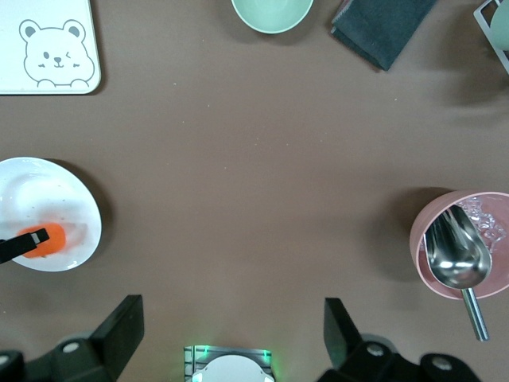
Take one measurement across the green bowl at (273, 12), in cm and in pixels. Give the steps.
Real size ≈ 9.4 cm
Opposite edges: (239, 17), (305, 17)
Size in pixels = 305 - 239 = 66 px
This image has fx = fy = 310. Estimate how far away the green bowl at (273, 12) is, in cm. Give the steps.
Depth = focal length · real size / size in pixels = 310 · 9.4 / 66 = 44.2 cm
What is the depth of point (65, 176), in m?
0.538
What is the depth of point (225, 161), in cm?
55.1
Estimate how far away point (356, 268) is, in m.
0.617
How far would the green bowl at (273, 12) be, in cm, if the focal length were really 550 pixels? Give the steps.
Depth = focal length · real size / size in pixels = 550 · 9.4 / 66 = 78.3 cm
